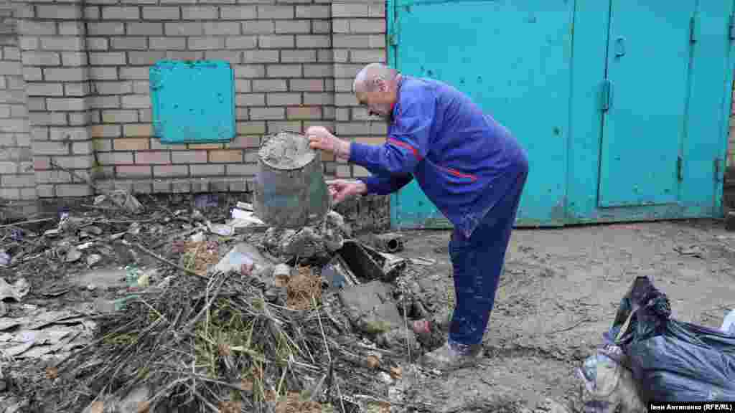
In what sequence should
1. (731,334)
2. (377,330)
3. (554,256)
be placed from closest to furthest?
(731,334), (377,330), (554,256)

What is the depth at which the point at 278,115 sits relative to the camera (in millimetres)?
5551

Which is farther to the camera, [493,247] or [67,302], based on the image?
[67,302]

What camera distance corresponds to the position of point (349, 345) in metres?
3.57

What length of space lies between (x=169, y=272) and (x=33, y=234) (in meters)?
1.66

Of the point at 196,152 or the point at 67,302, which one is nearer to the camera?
the point at 67,302

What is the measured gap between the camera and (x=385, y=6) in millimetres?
5363

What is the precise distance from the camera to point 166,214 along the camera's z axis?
5.47 meters

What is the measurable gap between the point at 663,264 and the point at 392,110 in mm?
2713

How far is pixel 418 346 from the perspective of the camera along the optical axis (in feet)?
12.2

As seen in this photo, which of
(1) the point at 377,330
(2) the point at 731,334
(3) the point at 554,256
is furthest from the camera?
(3) the point at 554,256

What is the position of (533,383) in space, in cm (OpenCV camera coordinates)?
(83, 89, 346)

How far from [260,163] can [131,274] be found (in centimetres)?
144

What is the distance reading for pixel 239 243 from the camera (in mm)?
4656

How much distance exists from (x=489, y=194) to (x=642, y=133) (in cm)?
288

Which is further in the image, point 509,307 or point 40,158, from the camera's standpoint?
point 40,158

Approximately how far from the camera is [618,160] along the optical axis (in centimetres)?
578

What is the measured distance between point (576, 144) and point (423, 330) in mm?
2661

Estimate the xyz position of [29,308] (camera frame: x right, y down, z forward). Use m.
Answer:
(-2.04, 0.62, 4.15)

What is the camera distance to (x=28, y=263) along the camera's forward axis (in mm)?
4789

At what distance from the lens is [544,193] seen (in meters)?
5.79

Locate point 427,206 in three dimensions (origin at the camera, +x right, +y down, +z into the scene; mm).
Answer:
(499, -3, 5746)

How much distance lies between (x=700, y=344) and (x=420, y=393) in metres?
1.28
